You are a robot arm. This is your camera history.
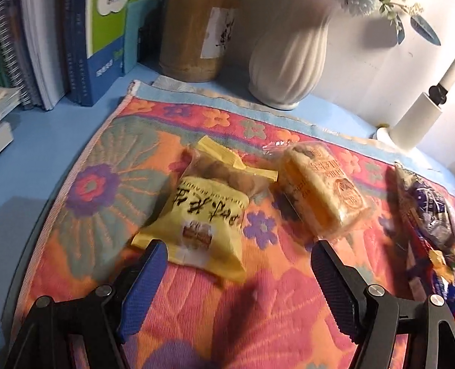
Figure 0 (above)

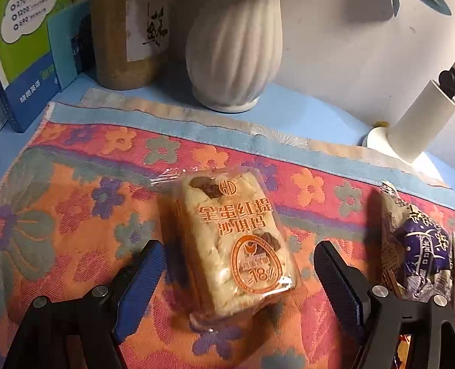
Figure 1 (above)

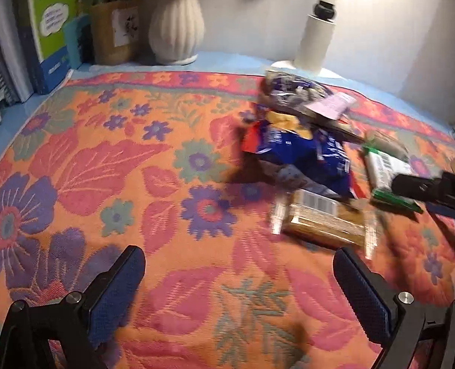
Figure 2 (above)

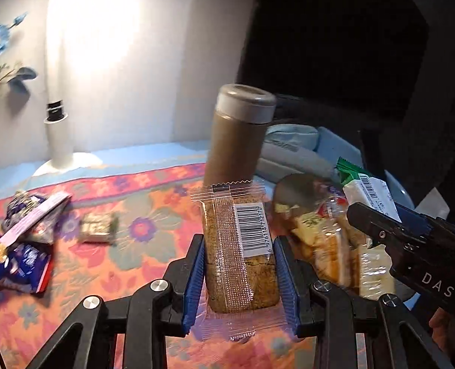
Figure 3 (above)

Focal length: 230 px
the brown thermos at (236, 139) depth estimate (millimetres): 266
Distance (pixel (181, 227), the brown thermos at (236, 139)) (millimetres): 154
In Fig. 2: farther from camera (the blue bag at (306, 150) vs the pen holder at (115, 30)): pen holder
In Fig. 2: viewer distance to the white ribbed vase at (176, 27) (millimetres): 285
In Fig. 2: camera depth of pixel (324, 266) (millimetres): 144
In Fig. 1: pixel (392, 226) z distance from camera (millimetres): 132
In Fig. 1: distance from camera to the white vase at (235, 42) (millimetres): 160
